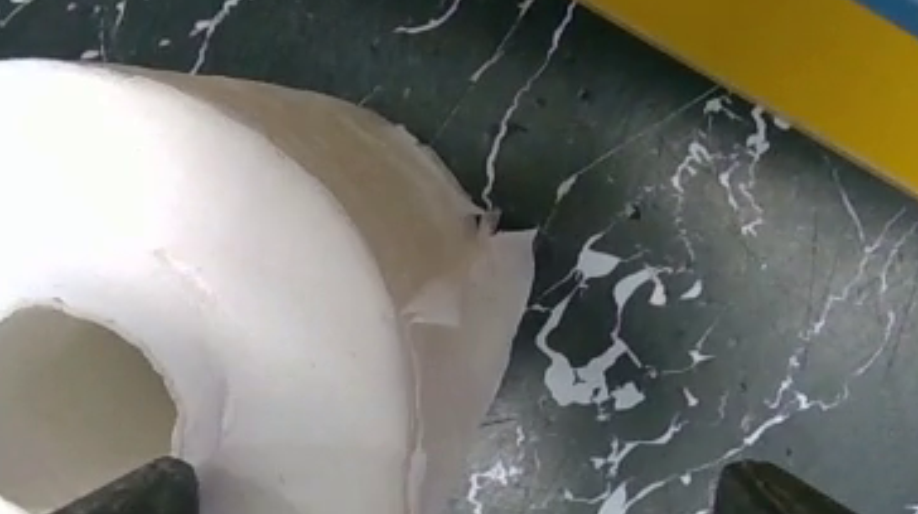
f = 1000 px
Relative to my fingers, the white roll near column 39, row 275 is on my left.
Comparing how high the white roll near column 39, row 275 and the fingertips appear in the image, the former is higher.
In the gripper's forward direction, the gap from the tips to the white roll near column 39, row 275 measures 0.022 m.
